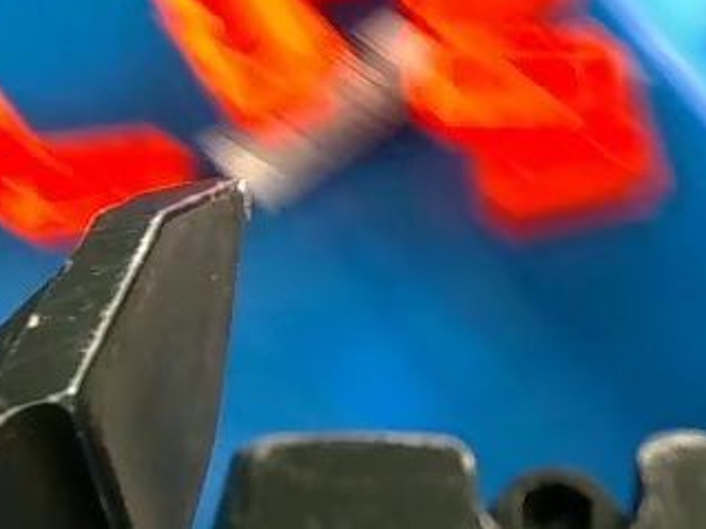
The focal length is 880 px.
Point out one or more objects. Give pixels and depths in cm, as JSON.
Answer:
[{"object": "pale cylinder", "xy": [304, 136], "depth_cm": 16.5}]

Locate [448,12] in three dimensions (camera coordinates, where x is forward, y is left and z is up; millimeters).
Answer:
(163, -18, 48)

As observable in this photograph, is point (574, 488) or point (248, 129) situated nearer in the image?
point (574, 488)

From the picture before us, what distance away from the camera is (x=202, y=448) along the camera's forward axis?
0.087 meters

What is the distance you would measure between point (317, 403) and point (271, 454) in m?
0.105

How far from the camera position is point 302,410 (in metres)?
0.160

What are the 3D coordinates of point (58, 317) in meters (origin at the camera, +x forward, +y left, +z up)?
(0.069, 0.022, -0.004)

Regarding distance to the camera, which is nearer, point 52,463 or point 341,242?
point 52,463

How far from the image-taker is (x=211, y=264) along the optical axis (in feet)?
0.301

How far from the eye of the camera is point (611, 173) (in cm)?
15.4

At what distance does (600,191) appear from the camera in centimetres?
15.6

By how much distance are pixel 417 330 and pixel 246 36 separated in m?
0.062

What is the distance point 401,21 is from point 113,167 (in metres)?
0.060

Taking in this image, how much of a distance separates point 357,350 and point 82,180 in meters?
0.059

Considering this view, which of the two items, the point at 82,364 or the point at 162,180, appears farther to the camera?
the point at 162,180

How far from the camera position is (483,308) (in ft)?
0.528

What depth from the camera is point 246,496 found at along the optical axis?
5.4 centimetres

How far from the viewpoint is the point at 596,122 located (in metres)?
0.152
